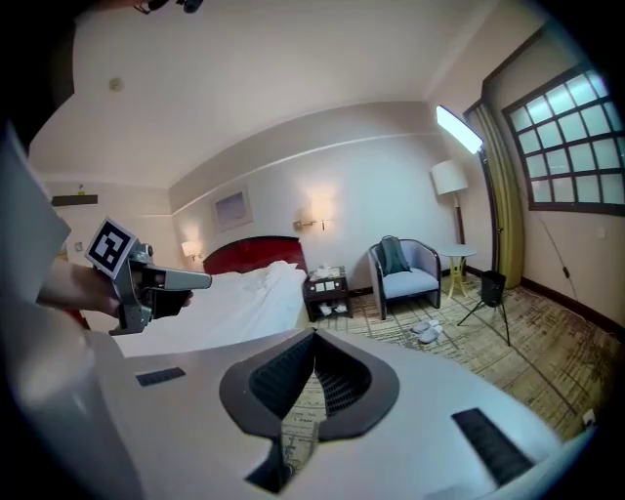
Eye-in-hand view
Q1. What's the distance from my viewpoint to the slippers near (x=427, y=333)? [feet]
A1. 3.3 ft

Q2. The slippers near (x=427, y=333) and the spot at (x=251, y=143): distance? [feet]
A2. 10.9 ft

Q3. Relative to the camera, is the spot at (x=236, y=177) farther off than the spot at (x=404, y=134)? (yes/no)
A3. yes

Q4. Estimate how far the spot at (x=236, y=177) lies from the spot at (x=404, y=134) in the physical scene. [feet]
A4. 8.7 ft

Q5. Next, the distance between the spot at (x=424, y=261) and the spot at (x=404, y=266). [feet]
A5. 0.8 ft

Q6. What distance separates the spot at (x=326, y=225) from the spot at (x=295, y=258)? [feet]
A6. 2.1 ft

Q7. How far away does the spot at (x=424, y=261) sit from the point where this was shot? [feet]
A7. 4.8 ft

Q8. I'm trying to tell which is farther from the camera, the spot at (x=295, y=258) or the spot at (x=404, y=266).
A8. the spot at (x=295, y=258)

